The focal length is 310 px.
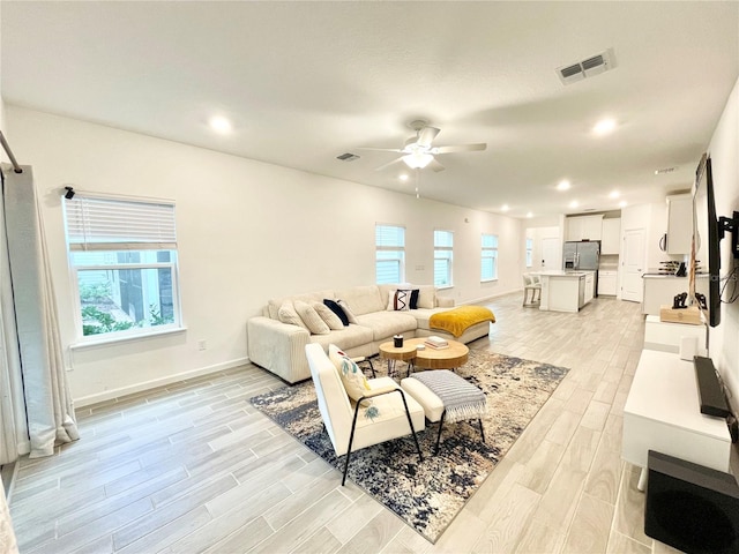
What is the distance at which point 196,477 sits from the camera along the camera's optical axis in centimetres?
208

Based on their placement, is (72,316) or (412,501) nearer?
(412,501)

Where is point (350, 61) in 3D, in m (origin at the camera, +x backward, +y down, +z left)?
(-2.14, -1.50, 0.13)

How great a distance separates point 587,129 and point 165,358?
531 centimetres

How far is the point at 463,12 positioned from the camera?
1720mm

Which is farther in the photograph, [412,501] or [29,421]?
[29,421]

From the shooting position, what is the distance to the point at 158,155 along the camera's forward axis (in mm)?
3414

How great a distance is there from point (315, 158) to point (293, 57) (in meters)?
2.12

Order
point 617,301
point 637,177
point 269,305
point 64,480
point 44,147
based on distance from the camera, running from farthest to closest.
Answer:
1. point 617,301
2. point 637,177
3. point 269,305
4. point 44,147
5. point 64,480

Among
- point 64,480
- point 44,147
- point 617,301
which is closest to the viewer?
point 64,480

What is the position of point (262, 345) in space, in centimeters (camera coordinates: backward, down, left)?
(-388, 87, 135)

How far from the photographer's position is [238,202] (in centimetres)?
406

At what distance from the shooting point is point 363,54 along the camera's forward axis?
208 cm

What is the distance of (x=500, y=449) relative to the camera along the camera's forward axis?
7.57 ft

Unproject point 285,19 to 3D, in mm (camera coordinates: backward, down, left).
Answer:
(-1769, -1482, 481)

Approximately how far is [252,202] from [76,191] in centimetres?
174

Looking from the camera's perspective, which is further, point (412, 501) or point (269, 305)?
point (269, 305)

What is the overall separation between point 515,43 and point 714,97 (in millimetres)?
2170

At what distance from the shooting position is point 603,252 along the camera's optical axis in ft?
31.6

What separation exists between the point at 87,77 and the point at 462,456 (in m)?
3.94

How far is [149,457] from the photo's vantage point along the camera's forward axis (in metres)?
2.30

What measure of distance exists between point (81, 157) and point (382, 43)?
3054mm

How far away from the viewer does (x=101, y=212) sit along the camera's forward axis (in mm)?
3111
